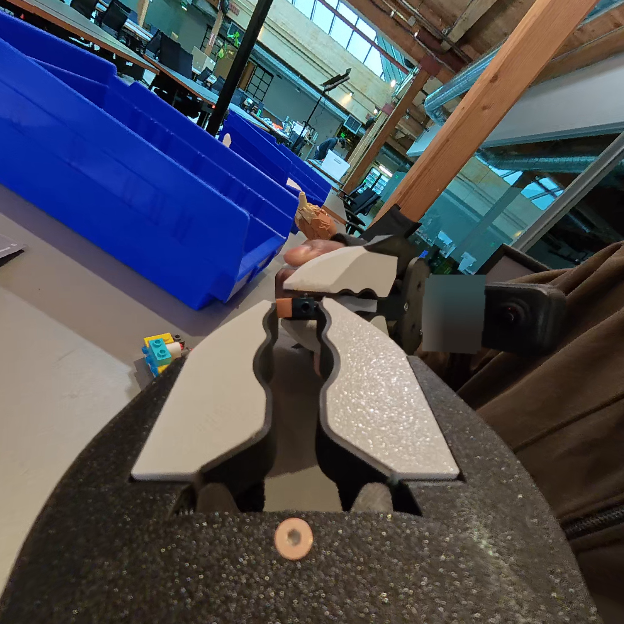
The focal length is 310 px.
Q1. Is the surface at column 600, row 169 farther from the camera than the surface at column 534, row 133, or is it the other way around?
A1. the surface at column 534, row 133

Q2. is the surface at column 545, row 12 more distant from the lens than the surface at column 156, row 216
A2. yep

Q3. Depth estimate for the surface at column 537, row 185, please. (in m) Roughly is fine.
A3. 4.6 m

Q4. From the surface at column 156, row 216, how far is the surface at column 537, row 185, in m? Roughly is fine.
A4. 5.6 m

